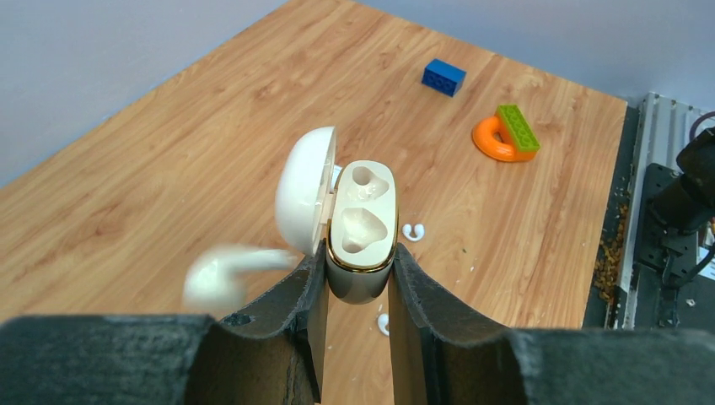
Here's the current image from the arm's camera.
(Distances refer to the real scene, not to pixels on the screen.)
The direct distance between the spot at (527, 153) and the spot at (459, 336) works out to 537 millimeters.
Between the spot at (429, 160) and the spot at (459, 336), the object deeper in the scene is the spot at (429, 160).
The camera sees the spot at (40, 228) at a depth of 435 millimeters.
